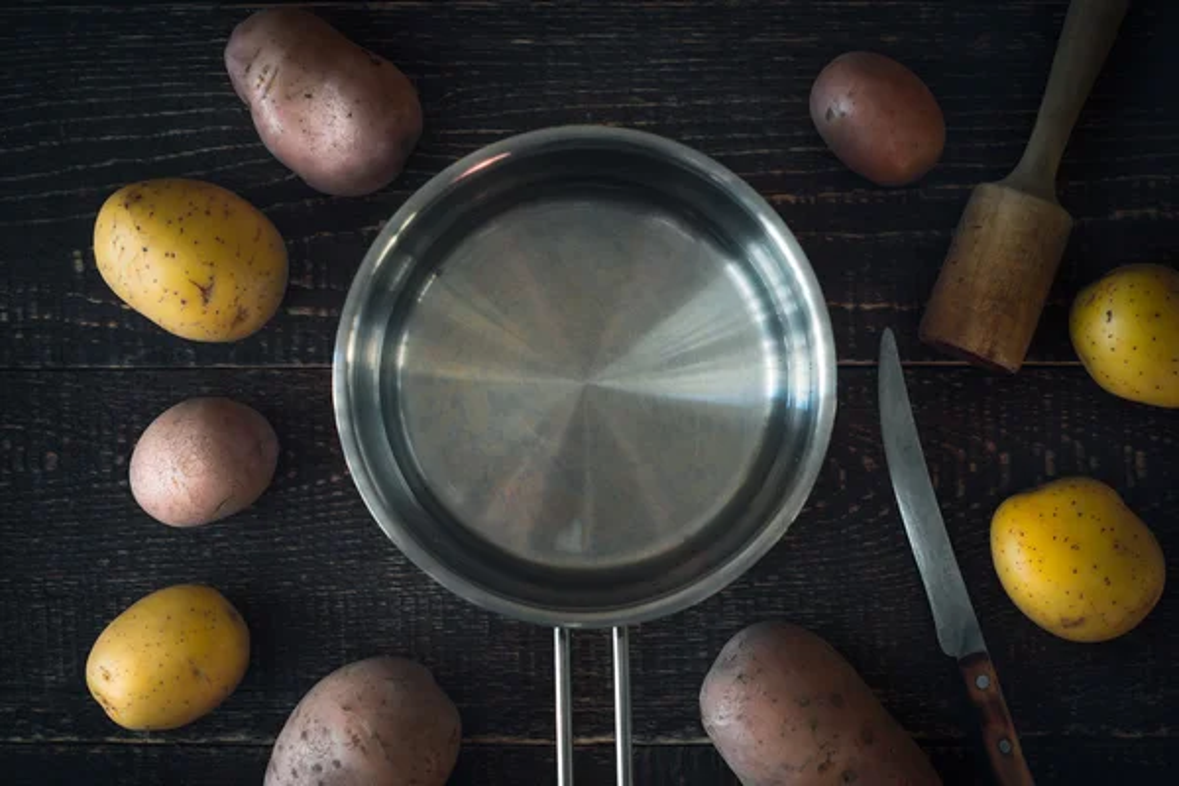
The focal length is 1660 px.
Find the distance between the yellow potato at <191, 258> and the camera. I need it in cm. The yellow potato at <191, 258> sits about 68.2 centimeters away.
Range to the pan rim at <737, 555>? I need it in cm. I'd say 68.0 centimeters.
I want to know how far the red potato at <323, 101> is from the camera. I need it in cm. Depth: 69.6 centimeters.
In this picture, how far from the camera is pixel <625, 413>? I need it in cm. 71.6 centimeters, roughly.
Depth of pixel <957, 513> from the viewer? I need it in cm. I'd say 73.7 centimeters.
How far into the scene is pixel <350, 370>, counting from the camera? I need it in cm. Looks like 68.9 centimeters.
